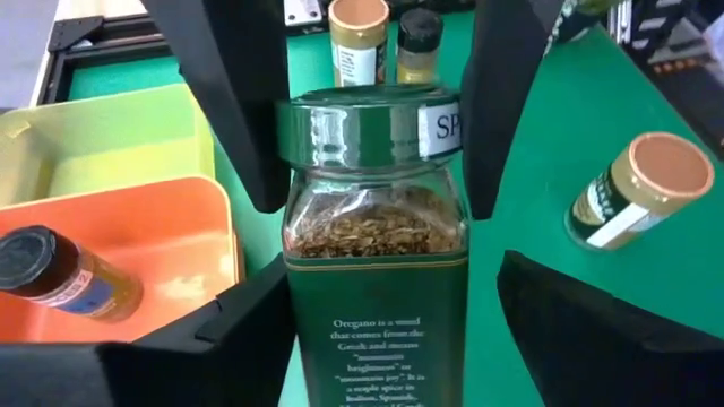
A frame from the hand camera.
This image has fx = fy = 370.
[request] Tell me the up/down offset of the dark-lidded jar at (376,226) relative to the end effector's line of sight in the wrist image. In inches, please. Answer in a sentence.
[reply] Viewed through the wrist-mounted camera, the dark-lidded jar at (376,226) is displaced vertically from the gripper's boresight by 1.0 inches up.
[request] Sideways distance, fingertips to the orange bin at (154,226) (inches)? Answer in a sentence.
[reply] Taken left-right from the claw, the orange bin at (154,226) is located 8.0 inches left.
[request] Which way must you shift to be aligned with the tan lid at (672,165): left or right? Answer in a sentence.
[reply] Horizontally, the tan lid at (672,165) is offset from the gripper to the right.
[request] How much do the fingers need to go left or right to get in line with the yellow bin at (129,139) (inches)? Answer in a sentence.
[reply] To line the gripper up with the yellow bin at (129,139), it needs to move 10.6 inches left.
[request] would 8 inches of forward travel leave the gripper short of the yellow bin at (129,139)
Answer yes or no.
[reply] Yes.
[request] would 4 inches of forward travel leave the gripper short of the tan lid at (672,165)
Answer yes or no.
[reply] Yes.
